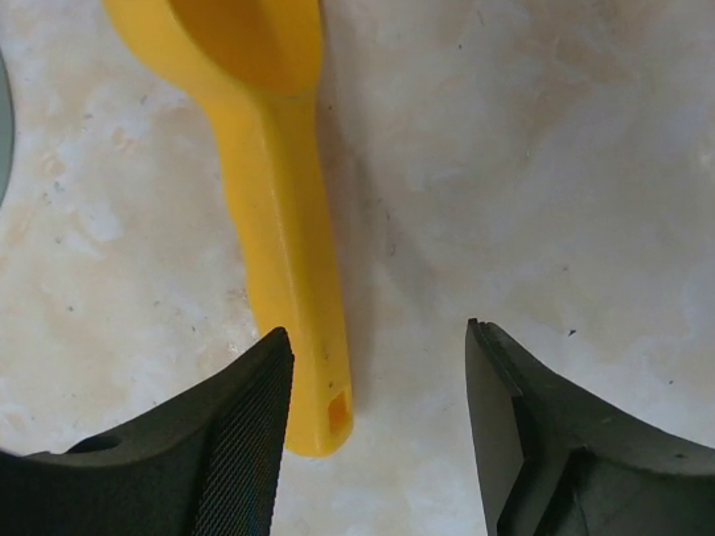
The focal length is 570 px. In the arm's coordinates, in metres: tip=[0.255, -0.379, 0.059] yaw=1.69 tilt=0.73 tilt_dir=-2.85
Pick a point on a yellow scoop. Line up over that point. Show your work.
Yellow scoop: pixel (209, 5)
Going straight down, the gripper lands at: (404, 303)
Gap right in the picture ~ -0.043 m
Gap up in the picture ~ 0.083 m
Picture right, in the arm's axes = (cos(yaw), sin(yaw)) = (cos(1.69), sin(1.69)) = (-0.119, 0.993)
Picture up, in the arm's axes = (-sin(yaw), cos(yaw)) = (-0.993, -0.119)
Move = gap right * picture right + gap up * picture up = -0.043 * (-0.119, 0.993) + 0.083 * (-0.993, -0.119) = (-0.077, -0.053) m
New position = tip + move = (0.255, -0.379) + (-0.077, -0.053) = (0.178, -0.432) m
Length of the move = sqrt((-0.077)**2 + (-0.053)**2) = 0.093 m
Lined up already (within 0.02 m)? 0.093 >= 0.02, so no
